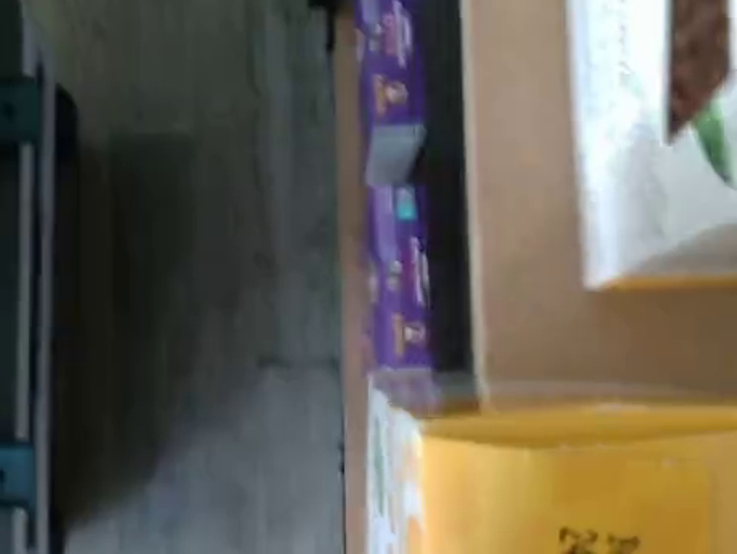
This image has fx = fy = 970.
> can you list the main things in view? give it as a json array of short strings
["yellow-orange box", "purple packages", "white package with a green and brown design", "brown surface", "grey wood-look floor"]
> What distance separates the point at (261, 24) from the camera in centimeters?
roughly 105.2cm
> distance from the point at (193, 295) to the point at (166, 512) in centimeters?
roughly 22.2cm
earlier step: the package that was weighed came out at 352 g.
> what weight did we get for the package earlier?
the package weighed 352 g.
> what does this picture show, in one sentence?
it's a blurry view of some packages, including a yellow-orange one, purple ones and a mostly white one, with a grey wood-look floor off to the left.
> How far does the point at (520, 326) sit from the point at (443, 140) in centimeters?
roughly 7.4cm
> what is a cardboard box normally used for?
it's normally used for holding, storing or shipping things.
